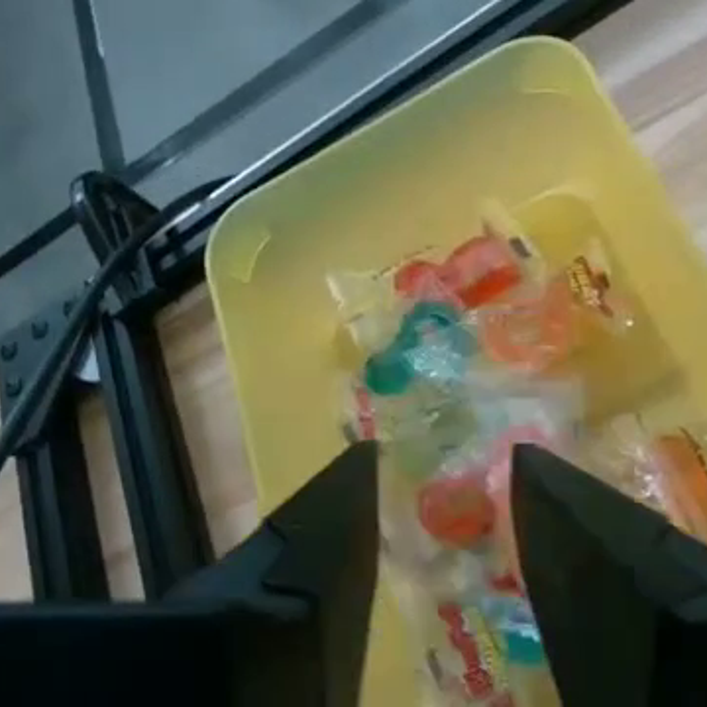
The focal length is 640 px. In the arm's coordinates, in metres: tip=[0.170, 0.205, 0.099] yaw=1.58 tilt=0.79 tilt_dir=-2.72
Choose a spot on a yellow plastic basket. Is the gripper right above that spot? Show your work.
Yellow plastic basket: at (511, 138)
Where the gripper would land: (547, 527)
Offset right in the image: about 0.006 m (as if seen from straight overhead; perspective puts the point's pixel left of the landing spot)
Offset up in the image: about 0.116 m
Image right, in the arm's axes = (cos(yaw), sin(yaw)) = (cos(1.58), sin(1.58)) = (-0.009, 1.000)
Image up, in the arm's axes = (-sin(yaw), cos(yaw)) = (-1.000, -0.009)
Move = offset right * image right + offset up * image up = 0.006 * (-0.009, 1.000) + 0.116 * (-1.000, -0.009) = (-0.116, 0.005) m
New position = tip + move = (0.170, 0.205) + (-0.116, 0.005) = (0.054, 0.210) m
Length of the move = sqrt((-0.116)^2 + 0.005^2) = 0.116 m
Lined up (within 0.02 m)? 0.116 >= 0.02, so no
